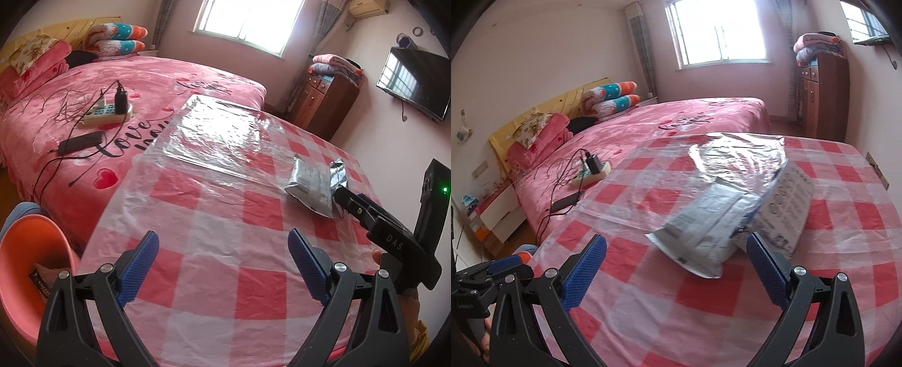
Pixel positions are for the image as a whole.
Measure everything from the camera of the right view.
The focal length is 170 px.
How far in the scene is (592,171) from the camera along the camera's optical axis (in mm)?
591

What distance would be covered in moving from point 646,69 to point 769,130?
2.295m

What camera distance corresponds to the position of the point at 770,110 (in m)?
2.043

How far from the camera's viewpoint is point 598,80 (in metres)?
2.024

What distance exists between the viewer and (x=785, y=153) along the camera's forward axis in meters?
0.298

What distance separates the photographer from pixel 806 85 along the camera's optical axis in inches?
47.63

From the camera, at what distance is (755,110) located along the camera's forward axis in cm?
102.2

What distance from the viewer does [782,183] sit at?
161 millimetres

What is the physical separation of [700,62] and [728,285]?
2840mm

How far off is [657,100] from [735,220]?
3.093m

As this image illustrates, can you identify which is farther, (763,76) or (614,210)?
(763,76)

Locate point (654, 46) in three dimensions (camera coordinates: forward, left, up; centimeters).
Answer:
(221.2, 40.7, 236.6)

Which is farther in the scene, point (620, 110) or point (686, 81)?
point (686, 81)

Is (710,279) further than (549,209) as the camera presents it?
No

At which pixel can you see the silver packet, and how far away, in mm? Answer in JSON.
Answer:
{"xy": [702, 237], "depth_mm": 166}

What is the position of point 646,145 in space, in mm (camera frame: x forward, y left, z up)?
(472, 89, 114)

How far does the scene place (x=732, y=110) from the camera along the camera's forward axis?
0.957 metres

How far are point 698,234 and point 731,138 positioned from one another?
0.992 ft
